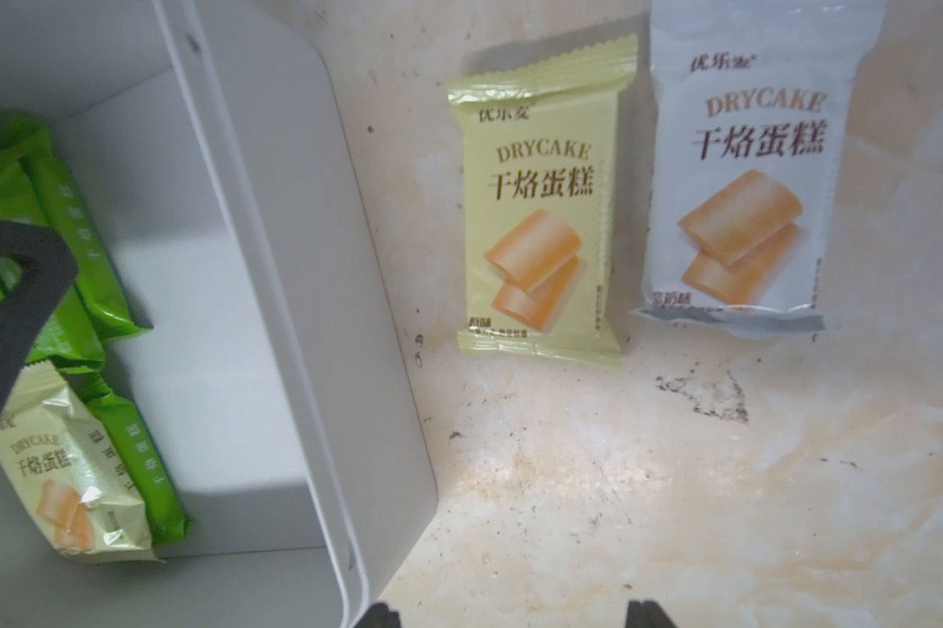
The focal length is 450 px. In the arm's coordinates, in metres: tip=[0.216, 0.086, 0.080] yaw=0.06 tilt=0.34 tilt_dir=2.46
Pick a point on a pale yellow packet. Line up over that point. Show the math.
Pale yellow packet: at (540, 208)
Where the gripper would land: (568, 451)
Gap right in the image ≈ -0.008 m
Gap up in the image ≈ 0.078 m
Image right, in the arm's axes = (cos(yaw), sin(yaw)) = (cos(0.06), sin(0.06)) = (0.998, 0.060)
Image up, in the arm's axes = (-sin(yaw), cos(yaw)) = (-0.060, 0.998)
Move = gap right × image right + gap up × image up = -0.008 × (0.998, 0.060) + 0.078 × (-0.060, 0.998) = (-0.013, 0.077) m
Target = tip + move = (0.216, 0.086) + (-0.013, 0.077) = (0.203, 0.163) m
Length of the move = √((-0.013)² + 0.077²) = 0.078 m
Lined up to begin with (within 0.02 m)? 0.078 ≥ 0.02, so no
